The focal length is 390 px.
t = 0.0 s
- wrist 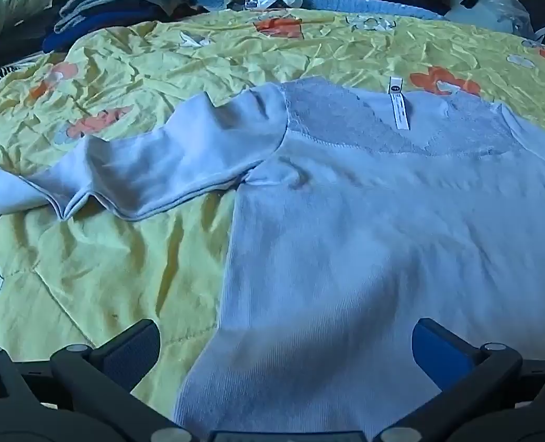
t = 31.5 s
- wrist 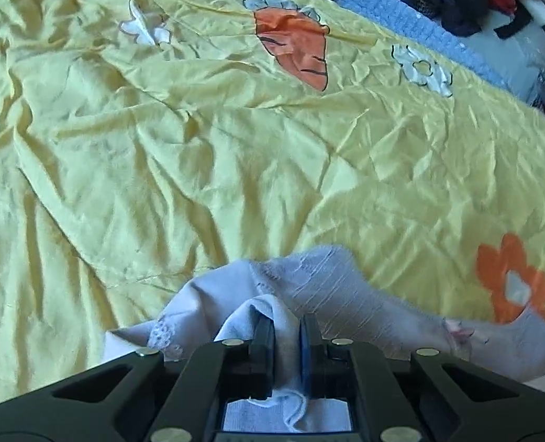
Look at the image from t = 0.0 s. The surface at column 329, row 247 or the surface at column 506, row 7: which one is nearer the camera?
surface at column 329, row 247
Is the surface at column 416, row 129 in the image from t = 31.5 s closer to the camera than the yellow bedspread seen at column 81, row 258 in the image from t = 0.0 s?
Nope
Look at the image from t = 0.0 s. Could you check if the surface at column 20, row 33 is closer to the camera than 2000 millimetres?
Yep
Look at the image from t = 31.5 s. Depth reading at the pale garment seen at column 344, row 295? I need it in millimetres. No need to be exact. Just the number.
211
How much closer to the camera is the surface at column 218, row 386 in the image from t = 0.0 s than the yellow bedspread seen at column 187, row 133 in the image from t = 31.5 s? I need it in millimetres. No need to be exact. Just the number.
71
